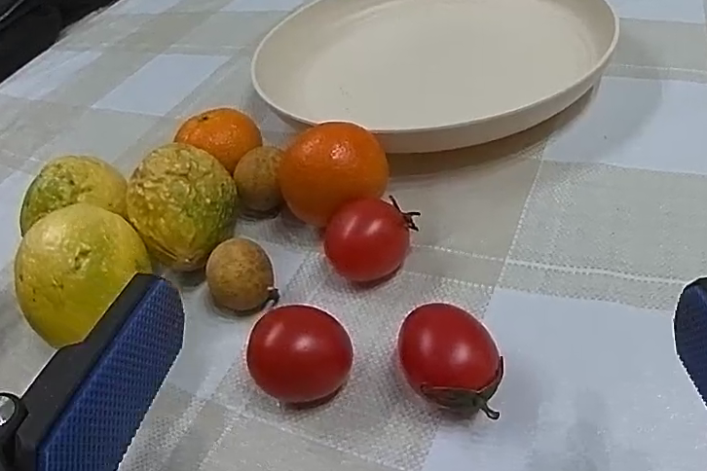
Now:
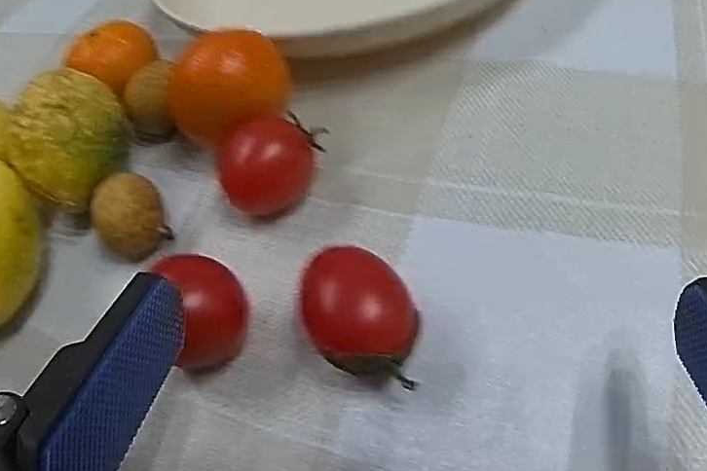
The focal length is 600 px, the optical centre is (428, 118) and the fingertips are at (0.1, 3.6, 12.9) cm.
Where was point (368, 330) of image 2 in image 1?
[458, 371]
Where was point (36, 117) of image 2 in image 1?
[160, 182]
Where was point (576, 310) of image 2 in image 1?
[634, 363]
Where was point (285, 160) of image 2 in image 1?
[385, 235]
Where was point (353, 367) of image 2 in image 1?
[445, 400]
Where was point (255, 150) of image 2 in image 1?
[359, 226]
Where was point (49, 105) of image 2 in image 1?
[172, 173]
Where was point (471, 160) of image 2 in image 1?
[543, 243]
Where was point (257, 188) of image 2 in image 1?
[360, 258]
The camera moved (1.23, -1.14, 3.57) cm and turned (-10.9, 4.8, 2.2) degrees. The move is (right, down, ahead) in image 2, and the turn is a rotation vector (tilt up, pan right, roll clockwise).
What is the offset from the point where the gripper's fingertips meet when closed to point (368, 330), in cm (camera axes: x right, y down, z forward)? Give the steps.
Match in image 1: (458, 371)
Lens distortion: large, but it mostly cancels out here
Without the rotation = (458, 371) rotated by (10.9, -4.8, -2.2) degrees = (414, 245)
Disparity in y = 245 - 330 = -85 px
Pixels from centre = 245 - 118 = 127 px
Depth = (focal length * move down - pixels from centre * move ahead) / disparity = (600 * (-1.14) - 127 * 3.57) / (-85) = (-684 - 453.39) / (-85) = -1137.39 / (-85) = 13.4 cm
Right of the camera ~ -1.4 cm
Down from the camera ~ 5.0 cm
From the fingertips = (right, down, depth) - fingertips = (-1.4, 5.0, 13.4) - (0.1, 3.6, 12.9) = (-1.5, 1.4, 0.5) cm
Is that point where the fingertips would close? maybe
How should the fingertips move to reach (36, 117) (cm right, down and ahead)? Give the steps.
Match in image 1: (160, 182)
Lens distortion: too large to triangulate
Depth by eye ~ 18.1 cm
Right of the camera ~ -14.1 cm
Down from the camera ~ -0.1 cm
From the fingertips = (right, down, depth) - fingertips = (-14.1, -0.1, 18.1) - (0.1, 3.6, 12.9) = (-14.2, -3.7, 5.2) cm
Is that point where the fingertips would close? no
